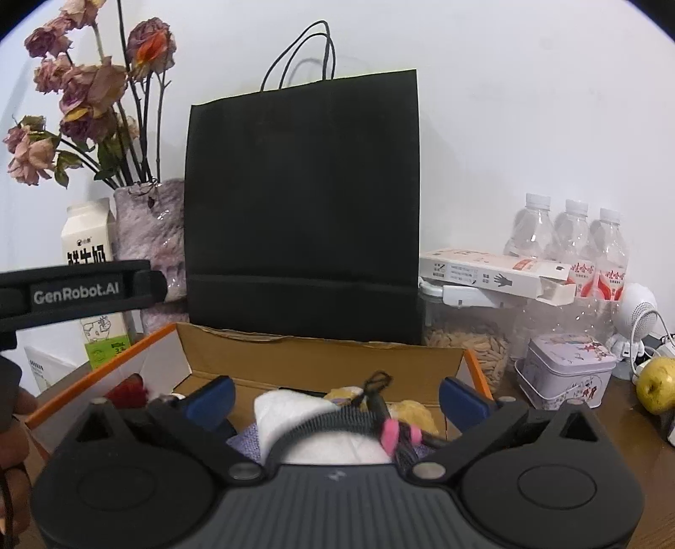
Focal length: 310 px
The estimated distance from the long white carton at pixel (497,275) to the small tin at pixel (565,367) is 12.5 cm.
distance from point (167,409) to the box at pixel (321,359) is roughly 23.7 cm
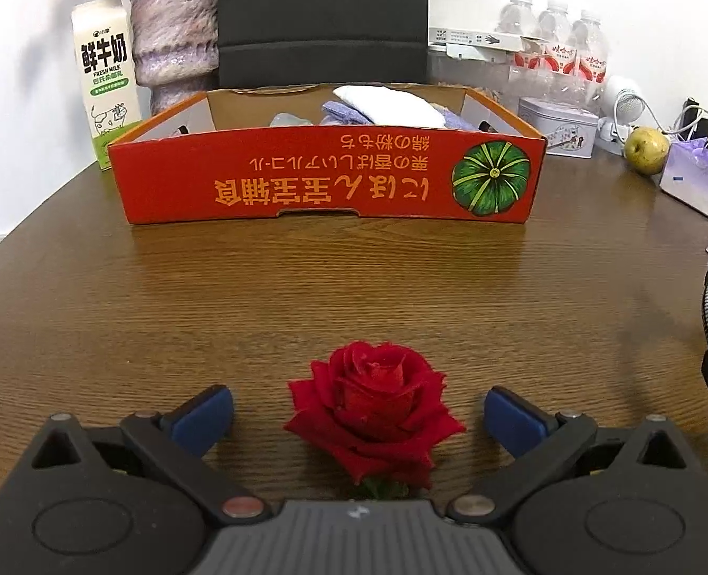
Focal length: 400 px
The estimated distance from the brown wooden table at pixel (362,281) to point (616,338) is 15.2 cm.
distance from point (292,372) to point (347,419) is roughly 6.1 cm
